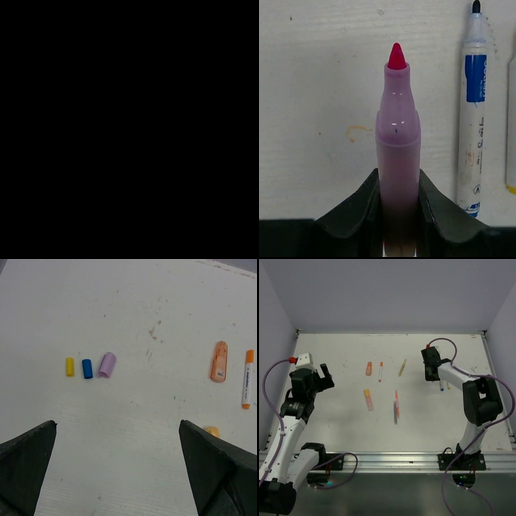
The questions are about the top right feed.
Q: I want to know how far the uncapped lilac pen near x=397, y=124 is from the camera.
A: 8.4 cm
Q: Roughly how far is the uncapped lilac pen near x=397, y=124 from the surface at x=439, y=27 in the actual scene?
A: 10.7 cm
Q: Depth estimate for the surface at x=374, y=6, please.
A: 16.0 cm
Q: Of the surface at x=479, y=4 and the surface at x=482, y=209, which has the smaller depth?
A: the surface at x=479, y=4
